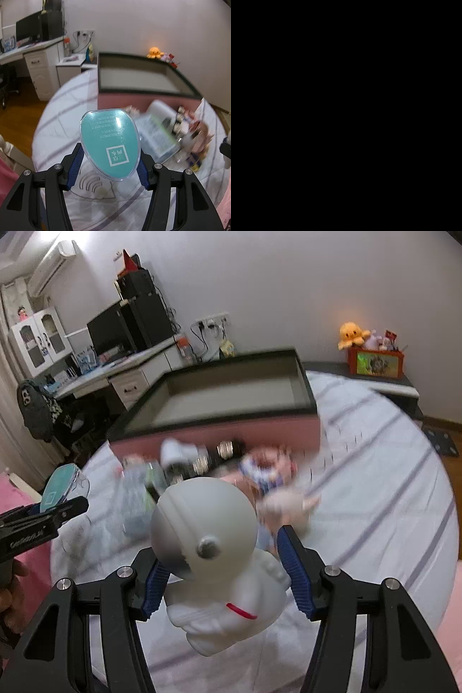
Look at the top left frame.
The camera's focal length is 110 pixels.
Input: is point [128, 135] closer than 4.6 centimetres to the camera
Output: no
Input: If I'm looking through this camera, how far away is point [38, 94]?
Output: about 112.8 centimetres
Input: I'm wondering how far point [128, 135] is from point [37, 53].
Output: about 117.3 centimetres
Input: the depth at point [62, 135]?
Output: about 17.2 centimetres
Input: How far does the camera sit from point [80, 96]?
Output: about 24.7 centimetres
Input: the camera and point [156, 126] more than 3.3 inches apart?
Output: yes
